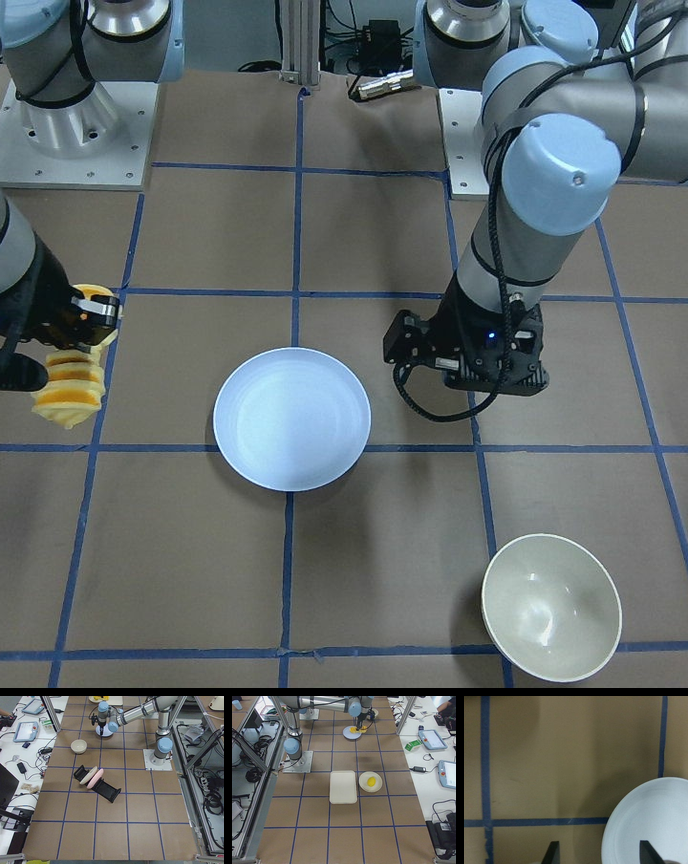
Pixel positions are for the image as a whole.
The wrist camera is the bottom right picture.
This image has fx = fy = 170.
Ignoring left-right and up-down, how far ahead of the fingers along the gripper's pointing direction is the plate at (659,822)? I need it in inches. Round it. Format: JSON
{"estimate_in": 4}

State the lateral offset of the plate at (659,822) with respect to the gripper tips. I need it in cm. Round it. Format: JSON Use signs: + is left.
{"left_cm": -10}

